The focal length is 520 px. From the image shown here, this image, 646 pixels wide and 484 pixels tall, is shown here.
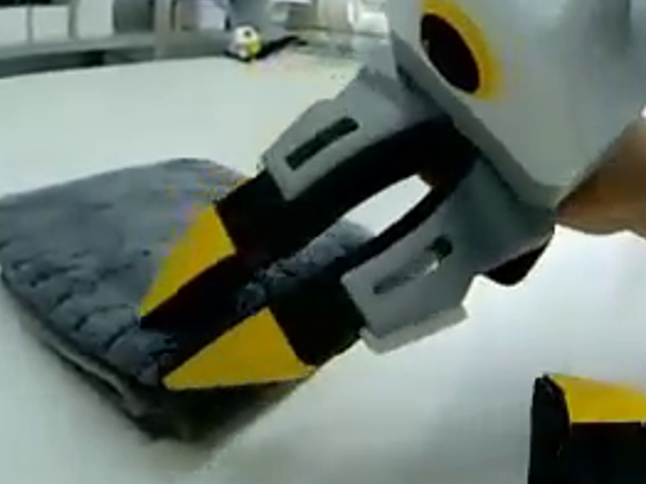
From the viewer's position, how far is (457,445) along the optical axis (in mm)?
207

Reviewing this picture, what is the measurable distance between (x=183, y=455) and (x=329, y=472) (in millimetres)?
55

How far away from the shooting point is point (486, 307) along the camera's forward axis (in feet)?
1.03

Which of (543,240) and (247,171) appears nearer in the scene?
(543,240)

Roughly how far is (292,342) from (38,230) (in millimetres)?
155

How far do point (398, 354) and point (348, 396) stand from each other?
4.3cm

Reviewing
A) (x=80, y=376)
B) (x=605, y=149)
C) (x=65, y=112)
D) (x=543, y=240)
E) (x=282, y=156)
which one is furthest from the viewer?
(x=65, y=112)

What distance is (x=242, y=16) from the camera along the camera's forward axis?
325.5 centimetres

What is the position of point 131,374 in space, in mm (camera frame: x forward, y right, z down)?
(178, -67, 50)

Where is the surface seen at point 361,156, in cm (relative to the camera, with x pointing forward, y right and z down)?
(16.9, 1.3, -2.7)

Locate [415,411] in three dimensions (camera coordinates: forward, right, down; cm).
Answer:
(22.6, 4.3, 7.6)

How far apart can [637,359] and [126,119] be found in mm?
622

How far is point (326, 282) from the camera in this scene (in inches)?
6.28

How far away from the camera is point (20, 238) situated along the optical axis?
0.746ft

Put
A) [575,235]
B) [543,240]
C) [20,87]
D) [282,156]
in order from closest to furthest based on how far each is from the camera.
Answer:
[543,240] → [282,156] → [575,235] → [20,87]

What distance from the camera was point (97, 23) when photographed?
232.7 cm

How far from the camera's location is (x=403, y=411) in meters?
0.23

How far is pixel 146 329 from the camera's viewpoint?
184mm

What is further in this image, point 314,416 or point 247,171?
point 247,171

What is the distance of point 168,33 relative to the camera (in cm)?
246.9

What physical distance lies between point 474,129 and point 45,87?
882 mm

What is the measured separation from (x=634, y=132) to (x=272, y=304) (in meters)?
0.14

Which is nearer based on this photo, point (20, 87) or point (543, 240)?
point (543, 240)
